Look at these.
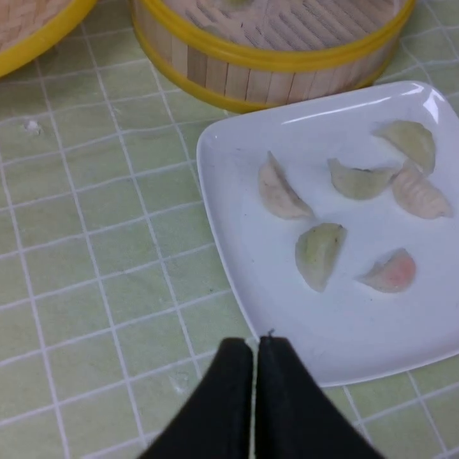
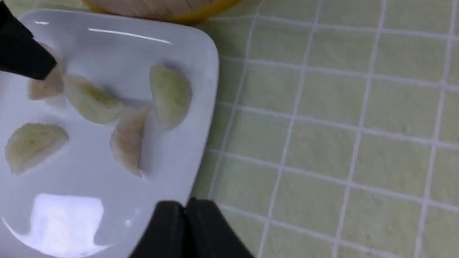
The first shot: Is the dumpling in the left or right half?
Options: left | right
right
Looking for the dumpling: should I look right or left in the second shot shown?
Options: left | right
left
